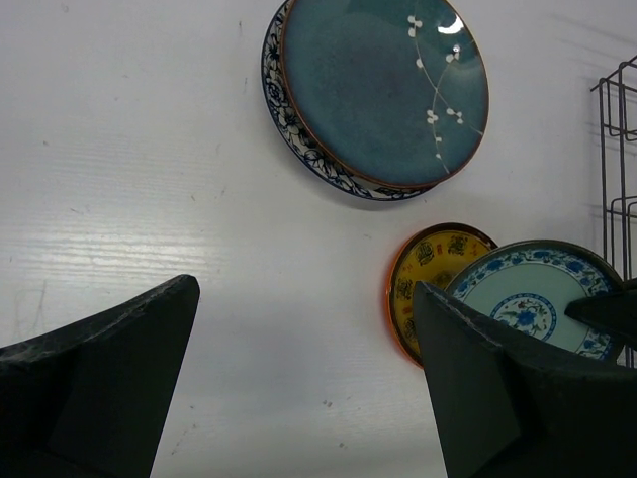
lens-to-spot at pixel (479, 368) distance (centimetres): 8.7
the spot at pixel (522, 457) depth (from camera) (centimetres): 7.1
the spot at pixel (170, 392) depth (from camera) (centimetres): 12.7
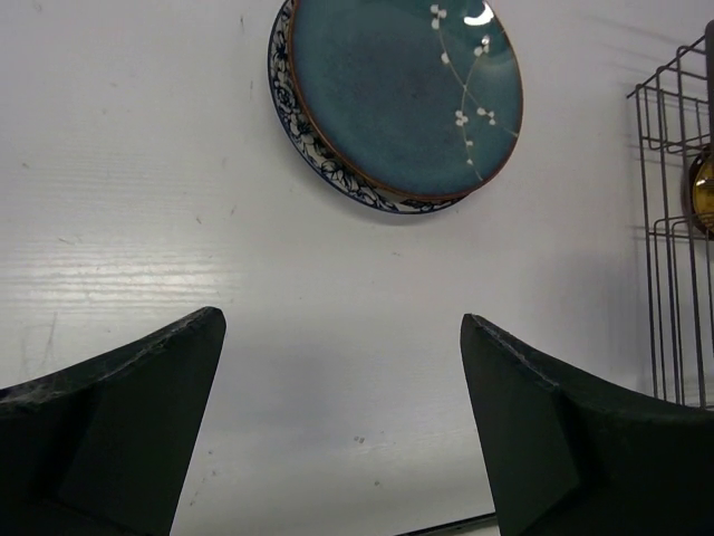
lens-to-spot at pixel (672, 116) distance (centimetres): 53.5
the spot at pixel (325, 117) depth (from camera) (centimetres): 32.5
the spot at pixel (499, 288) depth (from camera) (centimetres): 42.2
